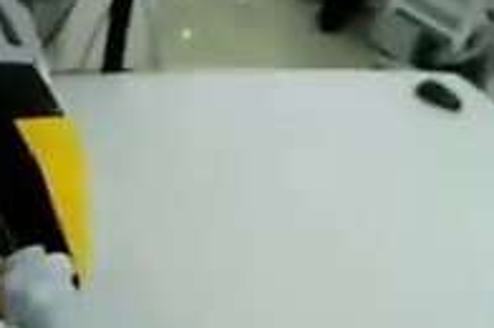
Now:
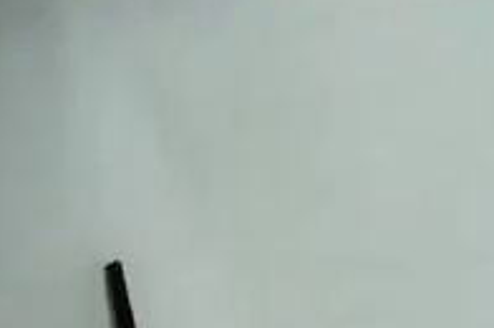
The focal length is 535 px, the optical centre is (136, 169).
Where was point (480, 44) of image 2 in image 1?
[292, 114]
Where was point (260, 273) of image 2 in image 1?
[162, 220]
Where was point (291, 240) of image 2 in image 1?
[175, 207]
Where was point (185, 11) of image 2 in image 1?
[110, 106]
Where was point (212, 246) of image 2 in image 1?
[138, 209]
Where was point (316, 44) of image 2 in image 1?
[185, 121]
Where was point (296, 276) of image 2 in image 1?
[179, 221]
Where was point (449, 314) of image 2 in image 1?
[262, 238]
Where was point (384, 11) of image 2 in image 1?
[228, 100]
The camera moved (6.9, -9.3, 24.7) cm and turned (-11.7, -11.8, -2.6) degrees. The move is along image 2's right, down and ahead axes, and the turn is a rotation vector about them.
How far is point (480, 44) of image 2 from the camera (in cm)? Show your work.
In image 1: (292, 114)
Lens distortion: too large to triangulate
Depth ~ 36.8 cm
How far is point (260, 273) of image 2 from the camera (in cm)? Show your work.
In image 1: (162, 220)
Lens distortion: small
With the camera's turn undone = (162, 220) rotated by (11.7, 11.8, 2.6) degrees = (276, 114)
Disparity in y = 114 - 273 = -159 px
Pixels from centre = 114 - 169 = -55 px
Depth = (focal length * move down - pixels from centre * move ahead) / disparity = (535 * (-9.3) - (-55) * 24.7) / (-159) = (-4975.5 - (-1358.5)) / (-159) = -3617 / (-159) = 22.7 cm
